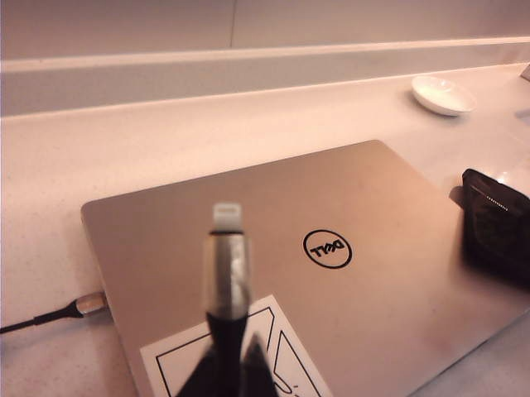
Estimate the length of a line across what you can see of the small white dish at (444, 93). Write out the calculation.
Physical size ≈ 9.8 cm
Opposite edges: (411, 80), (471, 110)
Size in the image = sqrt((471 - 411)^2 + (110 - 80)^2) = 67 px
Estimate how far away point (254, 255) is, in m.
0.28
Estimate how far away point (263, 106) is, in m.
0.49
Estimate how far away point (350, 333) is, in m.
0.25
